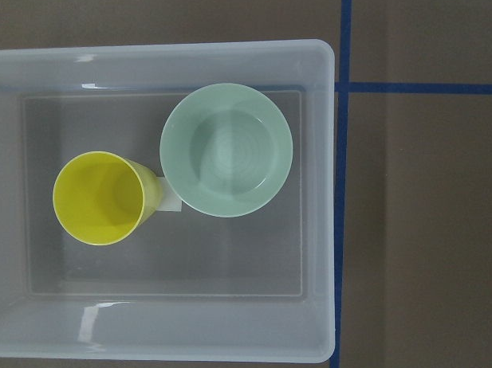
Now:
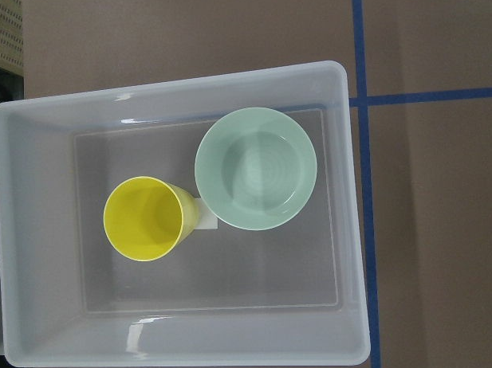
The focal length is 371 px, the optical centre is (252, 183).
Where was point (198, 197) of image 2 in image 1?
[161, 176]
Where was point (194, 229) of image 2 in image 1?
[155, 211]
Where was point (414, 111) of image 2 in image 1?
[395, 101]
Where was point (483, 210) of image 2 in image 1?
[453, 208]
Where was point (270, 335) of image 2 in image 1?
[232, 327]
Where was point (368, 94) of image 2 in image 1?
[350, 79]
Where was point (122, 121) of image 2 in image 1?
[79, 85]
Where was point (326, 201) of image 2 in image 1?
[298, 190]
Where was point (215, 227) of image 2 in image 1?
[179, 210]
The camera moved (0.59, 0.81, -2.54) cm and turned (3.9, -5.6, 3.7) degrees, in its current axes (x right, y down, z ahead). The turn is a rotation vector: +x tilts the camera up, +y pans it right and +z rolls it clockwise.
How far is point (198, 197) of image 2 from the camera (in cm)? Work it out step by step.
In image 1: (161, 176)
Lens distortion: small
With the camera's turn undone = (161, 176) rotated by (-3.9, 5.6, -3.7) degrees = (199, 206)
Disparity in y = 206 - 197 = 9 px, too small to triangulate
Estimated depth ≈ 41.5 cm
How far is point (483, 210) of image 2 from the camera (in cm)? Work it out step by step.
In image 1: (453, 208)
Lens distortion: small
With the camera's turn undone = (453, 208) rotated by (-3.9, 5.6, -3.7) degrees = (506, 221)
Disparity in x = 506 - 483 = 23 px
Pixels from centre = 506 - 252 = 254 px
Depth = (focal length × move right - pixels from centre × move ahead) / disparity = (371 × 0.59 - 254 × (-2.54)) / 23 = (218.89 - (-645.16)) / 23 = 864.05 / 23 = 37.6 cm
